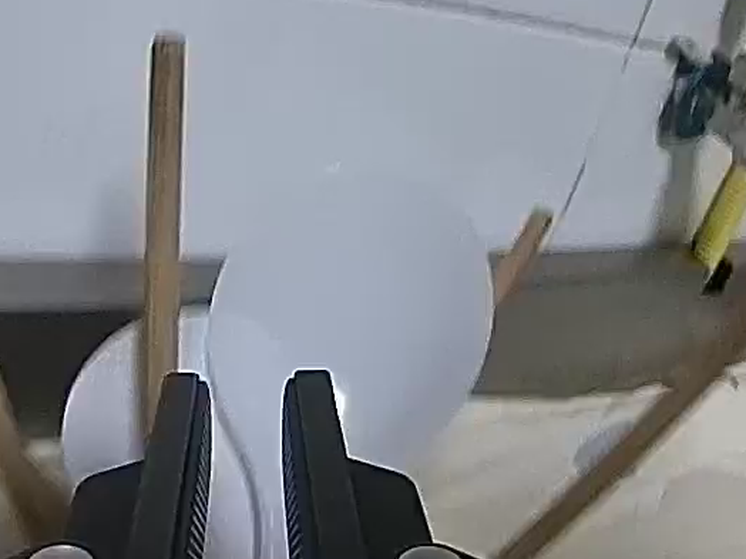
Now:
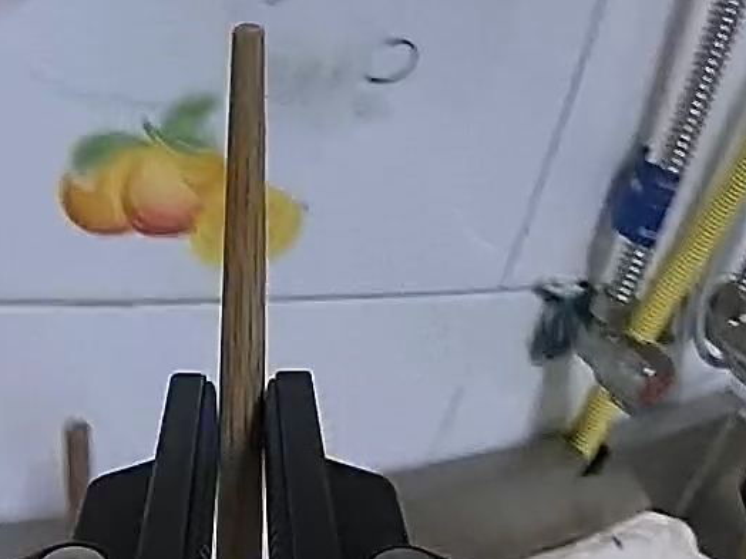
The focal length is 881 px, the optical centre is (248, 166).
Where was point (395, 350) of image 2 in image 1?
[519, 93]
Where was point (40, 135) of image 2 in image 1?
out of view
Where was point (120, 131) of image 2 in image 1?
out of view
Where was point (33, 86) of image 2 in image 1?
out of view
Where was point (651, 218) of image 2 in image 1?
out of view
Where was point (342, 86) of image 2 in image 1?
out of view
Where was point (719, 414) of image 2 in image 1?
out of view
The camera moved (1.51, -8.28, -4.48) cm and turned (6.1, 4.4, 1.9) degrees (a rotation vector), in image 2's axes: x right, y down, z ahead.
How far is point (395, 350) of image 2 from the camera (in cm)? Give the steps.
Same point in image 1: (519, 93)
Lens distortion: too large to triangulate
Estimated depth ≈ 40.5 cm
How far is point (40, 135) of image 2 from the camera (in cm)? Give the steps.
Same point in image 1: out of view, so can't triangulate
Estimated depth ≈ 28.2 cm
